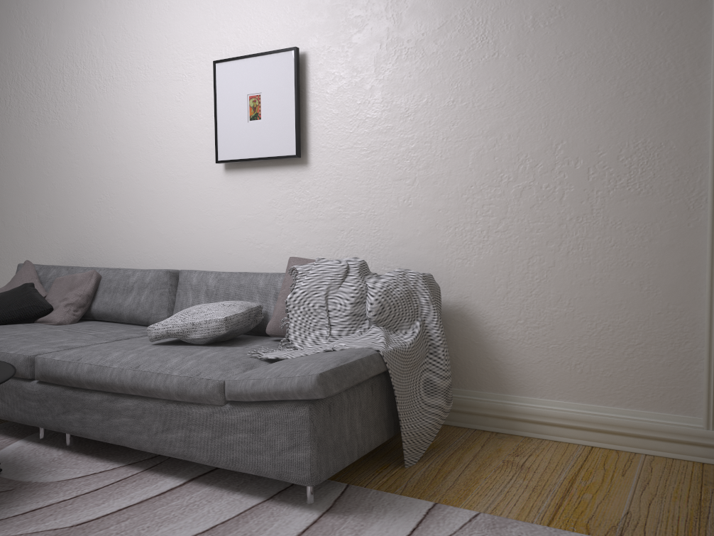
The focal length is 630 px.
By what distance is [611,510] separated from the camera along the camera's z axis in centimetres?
210

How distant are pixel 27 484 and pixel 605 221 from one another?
253 cm

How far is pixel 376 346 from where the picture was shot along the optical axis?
246cm

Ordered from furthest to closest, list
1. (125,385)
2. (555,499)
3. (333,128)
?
(333,128) → (125,385) → (555,499)

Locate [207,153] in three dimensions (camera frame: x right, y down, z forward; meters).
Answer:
(-0.88, -0.67, 3.75)

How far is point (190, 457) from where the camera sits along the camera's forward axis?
92.6 inches

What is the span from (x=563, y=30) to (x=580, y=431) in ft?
5.73

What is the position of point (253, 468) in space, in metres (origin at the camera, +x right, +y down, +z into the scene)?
(-0.36, 0.70, 2.20)

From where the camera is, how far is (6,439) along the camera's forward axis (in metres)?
2.95

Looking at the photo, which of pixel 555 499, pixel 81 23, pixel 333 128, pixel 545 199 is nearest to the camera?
pixel 555 499

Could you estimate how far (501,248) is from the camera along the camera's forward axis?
9.47ft

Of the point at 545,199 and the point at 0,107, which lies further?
the point at 0,107

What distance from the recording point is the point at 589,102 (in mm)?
2651

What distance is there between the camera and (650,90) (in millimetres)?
2528

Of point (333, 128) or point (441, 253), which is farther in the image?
point (333, 128)

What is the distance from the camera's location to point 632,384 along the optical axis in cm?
263

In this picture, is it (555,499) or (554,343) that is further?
(554,343)

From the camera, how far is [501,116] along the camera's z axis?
2848 millimetres

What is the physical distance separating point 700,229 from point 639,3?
0.96 metres

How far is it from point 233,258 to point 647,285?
7.34 feet

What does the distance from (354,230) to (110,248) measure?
1878 millimetres

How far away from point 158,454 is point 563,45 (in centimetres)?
247

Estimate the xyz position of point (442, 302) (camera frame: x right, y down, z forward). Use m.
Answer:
(0.42, 0.17, 3.05)
